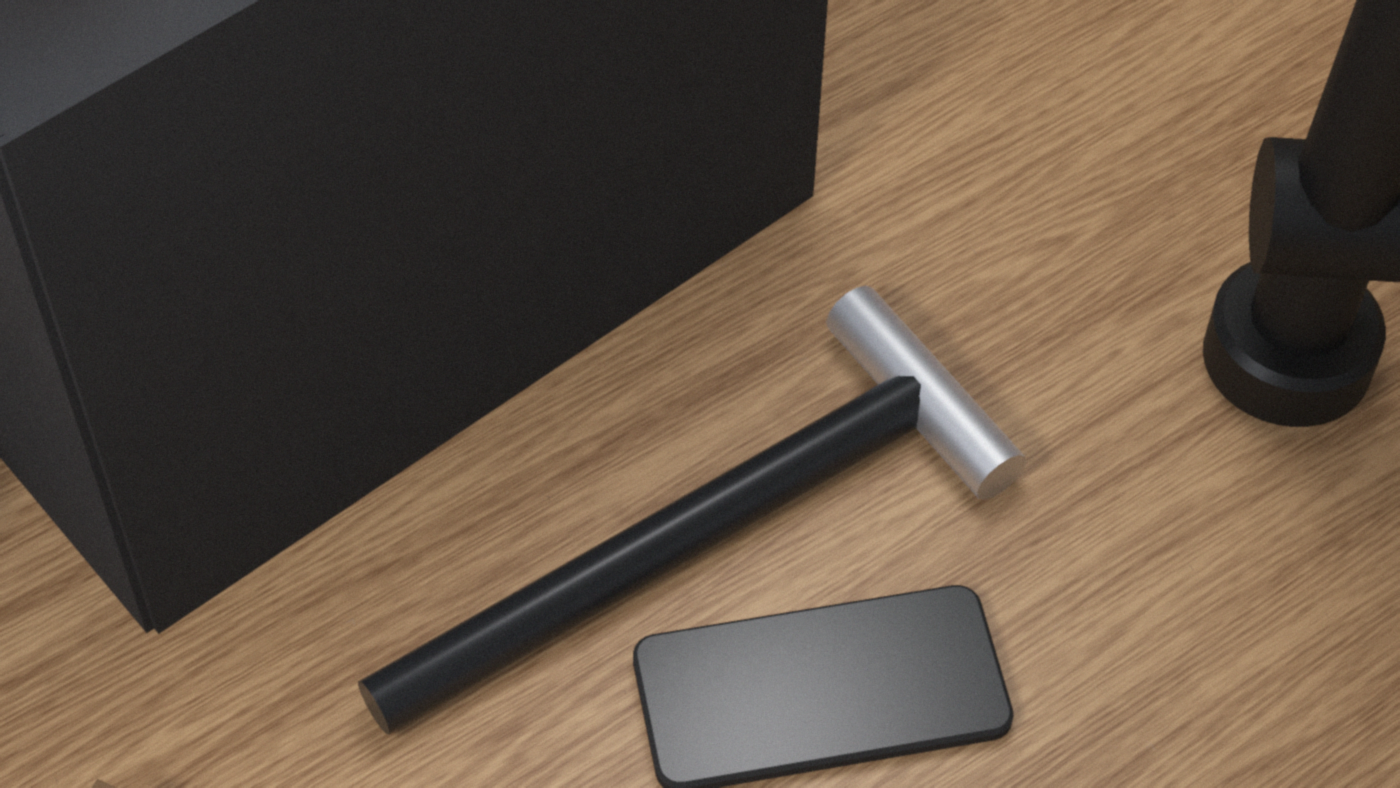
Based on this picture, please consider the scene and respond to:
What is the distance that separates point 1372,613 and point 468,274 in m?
0.406

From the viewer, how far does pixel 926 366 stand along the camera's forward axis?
1126 millimetres

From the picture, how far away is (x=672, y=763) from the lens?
1.035m

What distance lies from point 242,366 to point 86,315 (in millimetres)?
95

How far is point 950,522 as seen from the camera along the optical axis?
1.112m

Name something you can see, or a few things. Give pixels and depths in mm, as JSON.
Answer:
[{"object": "hammer", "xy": [717, 510], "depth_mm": 1085}]

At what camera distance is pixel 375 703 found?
1034 millimetres

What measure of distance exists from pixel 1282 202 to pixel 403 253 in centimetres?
35.5

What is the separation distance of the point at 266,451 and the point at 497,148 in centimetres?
15.6

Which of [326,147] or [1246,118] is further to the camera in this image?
[1246,118]

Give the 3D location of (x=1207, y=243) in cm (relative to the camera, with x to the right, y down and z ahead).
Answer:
(23.7, -7.0, 120.1)

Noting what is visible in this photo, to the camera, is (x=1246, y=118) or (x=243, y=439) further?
(x=1246, y=118)

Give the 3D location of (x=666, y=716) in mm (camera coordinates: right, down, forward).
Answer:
(-14, 131, 1047)

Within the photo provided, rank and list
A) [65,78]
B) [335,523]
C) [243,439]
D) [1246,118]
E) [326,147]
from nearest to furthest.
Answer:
[65,78] < [326,147] < [243,439] < [335,523] < [1246,118]

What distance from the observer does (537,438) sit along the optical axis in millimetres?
1134

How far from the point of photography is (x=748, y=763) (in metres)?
1.035

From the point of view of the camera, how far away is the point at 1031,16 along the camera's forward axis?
4.208ft

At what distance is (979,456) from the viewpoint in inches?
43.38
